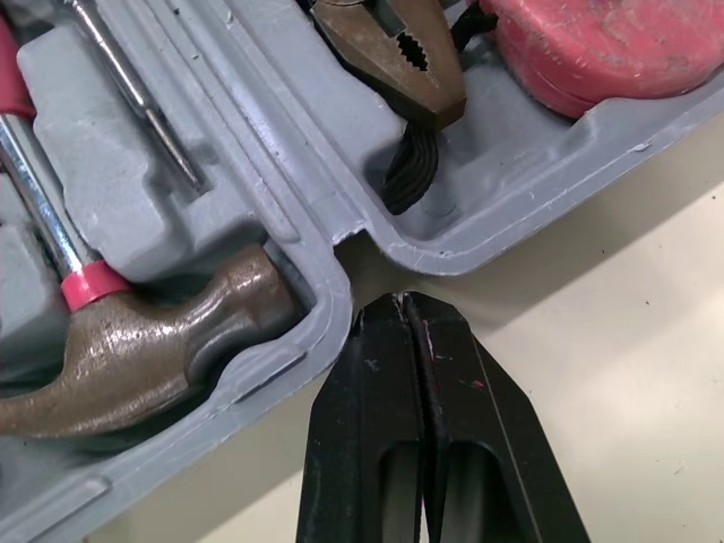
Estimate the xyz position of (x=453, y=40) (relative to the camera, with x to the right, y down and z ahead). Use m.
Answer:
(0.021, -0.056, 0.107)

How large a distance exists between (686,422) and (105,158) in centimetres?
14.1

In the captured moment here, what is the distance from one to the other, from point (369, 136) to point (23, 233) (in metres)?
0.080

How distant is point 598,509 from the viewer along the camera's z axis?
94mm

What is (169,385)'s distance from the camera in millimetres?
85

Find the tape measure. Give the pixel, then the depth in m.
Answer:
(588, 44), 0.093 m

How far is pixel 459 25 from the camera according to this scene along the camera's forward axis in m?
0.105

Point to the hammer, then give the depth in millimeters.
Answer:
(146,352), 87 millimeters

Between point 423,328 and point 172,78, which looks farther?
point 172,78

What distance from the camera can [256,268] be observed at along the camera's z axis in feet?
0.287

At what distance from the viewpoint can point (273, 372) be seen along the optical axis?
82mm

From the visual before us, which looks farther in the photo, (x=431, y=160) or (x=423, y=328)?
(x=431, y=160)

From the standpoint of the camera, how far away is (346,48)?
99mm

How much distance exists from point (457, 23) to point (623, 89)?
4.1cm

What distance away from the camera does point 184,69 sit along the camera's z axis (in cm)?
10.0

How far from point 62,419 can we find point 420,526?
70 mm

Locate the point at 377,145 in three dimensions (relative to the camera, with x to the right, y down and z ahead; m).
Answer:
(0.003, -0.027, 0.095)

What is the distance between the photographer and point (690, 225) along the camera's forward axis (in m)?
0.103
